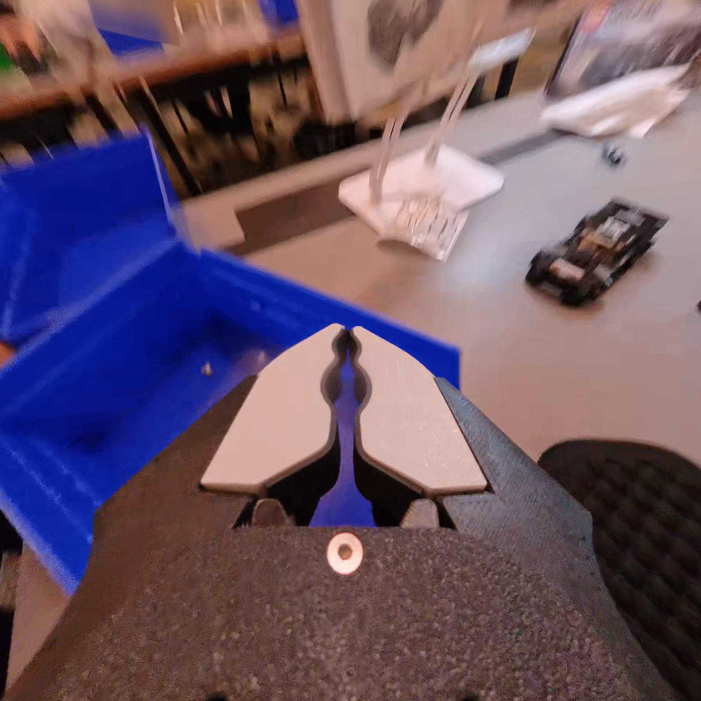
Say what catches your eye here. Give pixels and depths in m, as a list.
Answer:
- blue bin [114, 341]: 0.269 m

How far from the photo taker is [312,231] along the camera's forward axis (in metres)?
0.44

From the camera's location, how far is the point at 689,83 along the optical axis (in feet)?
1.82

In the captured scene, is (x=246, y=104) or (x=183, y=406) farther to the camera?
(x=246, y=104)

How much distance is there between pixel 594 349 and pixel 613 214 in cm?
17.4

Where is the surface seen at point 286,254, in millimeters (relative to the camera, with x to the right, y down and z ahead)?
(-90, -135, 414)

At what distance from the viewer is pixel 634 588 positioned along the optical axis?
0.18m

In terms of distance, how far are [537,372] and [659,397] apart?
0.324 feet

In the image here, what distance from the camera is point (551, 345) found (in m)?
0.30

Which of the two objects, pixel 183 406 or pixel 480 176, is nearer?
pixel 183 406

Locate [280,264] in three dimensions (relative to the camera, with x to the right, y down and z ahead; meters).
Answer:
(-0.096, -0.118, 0.403)

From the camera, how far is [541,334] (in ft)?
1.01

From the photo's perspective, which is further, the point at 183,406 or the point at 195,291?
the point at 195,291

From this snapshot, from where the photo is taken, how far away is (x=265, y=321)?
0.31 m

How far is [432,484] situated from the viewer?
0.06 metres

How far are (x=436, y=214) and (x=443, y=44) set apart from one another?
17.1 cm

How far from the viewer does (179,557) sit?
48 millimetres

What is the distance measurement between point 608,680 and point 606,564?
0.737 feet
